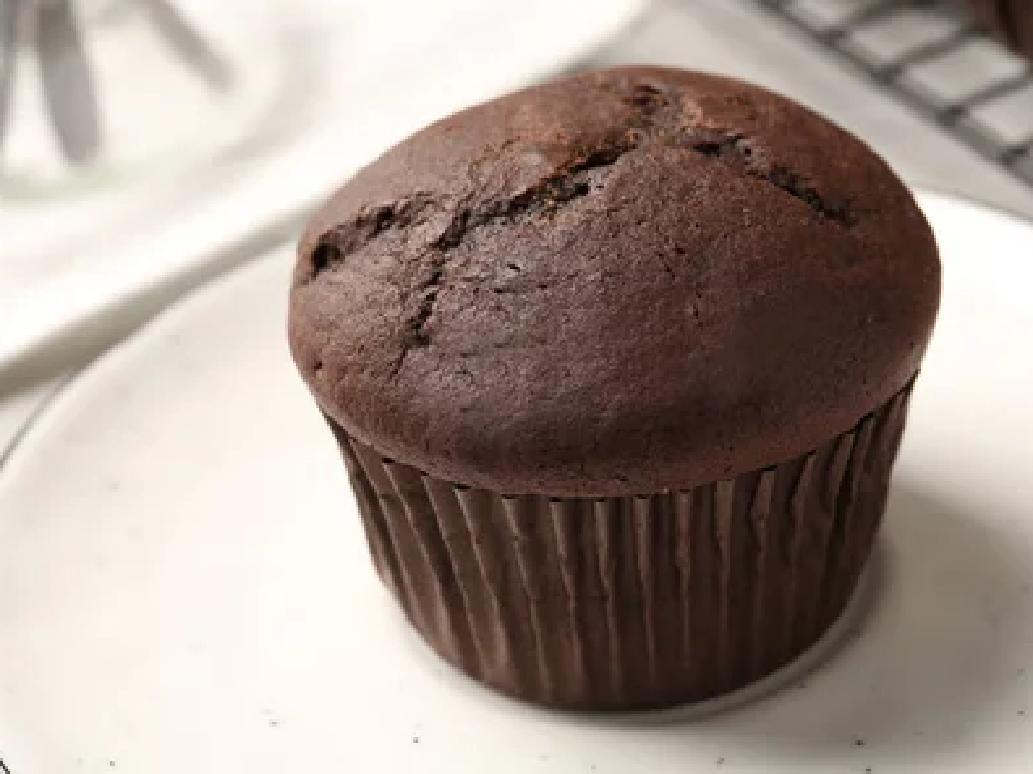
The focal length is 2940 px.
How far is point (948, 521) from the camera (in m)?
0.361
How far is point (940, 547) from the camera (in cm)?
35.7
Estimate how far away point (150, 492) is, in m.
0.376
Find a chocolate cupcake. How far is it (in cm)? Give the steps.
Pixel: (621, 377)
Endpoints: (542, 702), (694, 74)
Size in pixels = sqrt((694 - 542)**2 + (702 - 74)**2) = 646 px
Actual size ~ 7.3 cm
Depth = focal length * actual size / size in pixels = 2940 * 7.3 / 646 = 33.2 cm
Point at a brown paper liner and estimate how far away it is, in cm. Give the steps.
Pixel: (628, 573)
Endpoints: (393, 589), (869, 553)
Size in pixels = sqrt((869 - 393)**2 + (589 - 553)**2) = 477 px
Actual size ~ 5.5 cm
Depth = focal length * actual size / size in pixels = 2940 * 5.5 / 477 = 33.9 cm
